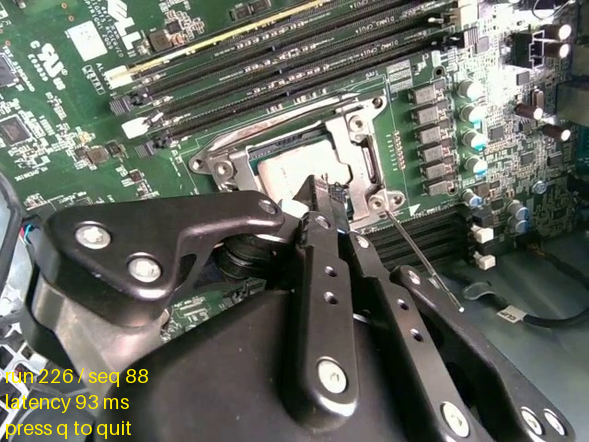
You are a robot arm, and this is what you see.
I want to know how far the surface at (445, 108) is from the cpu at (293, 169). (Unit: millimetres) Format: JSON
{"estimate_mm": 83}

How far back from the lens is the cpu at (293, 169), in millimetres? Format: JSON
{"estimate_mm": 183}

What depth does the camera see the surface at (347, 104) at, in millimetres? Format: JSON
{"estimate_mm": 176}

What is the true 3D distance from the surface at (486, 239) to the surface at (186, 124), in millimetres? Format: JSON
{"estimate_mm": 170}

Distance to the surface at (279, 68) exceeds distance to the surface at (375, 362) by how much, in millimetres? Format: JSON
{"estimate_mm": 84}

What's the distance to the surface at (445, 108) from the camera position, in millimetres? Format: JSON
{"estimate_mm": 182}

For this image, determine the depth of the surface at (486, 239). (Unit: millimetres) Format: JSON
{"estimate_mm": 201}

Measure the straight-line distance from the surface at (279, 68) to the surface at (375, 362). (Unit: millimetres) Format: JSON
{"estimate_mm": 133}

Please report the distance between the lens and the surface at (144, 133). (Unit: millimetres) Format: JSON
{"estimate_mm": 175}

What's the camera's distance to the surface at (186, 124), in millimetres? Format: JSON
{"estimate_mm": 172}

